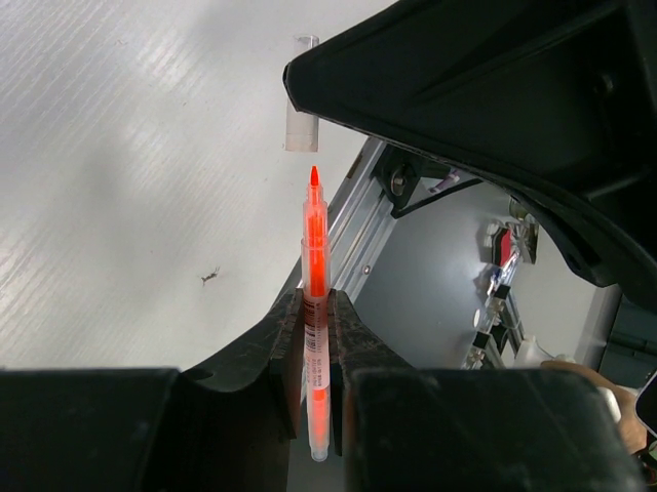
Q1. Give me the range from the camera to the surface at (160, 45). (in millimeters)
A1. 227

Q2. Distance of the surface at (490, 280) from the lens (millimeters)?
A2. 775

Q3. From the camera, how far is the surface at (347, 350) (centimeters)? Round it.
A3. 9

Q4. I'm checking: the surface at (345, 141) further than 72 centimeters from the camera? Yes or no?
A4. No

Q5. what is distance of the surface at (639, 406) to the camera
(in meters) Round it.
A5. 0.14

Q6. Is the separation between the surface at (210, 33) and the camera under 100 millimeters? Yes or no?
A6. No

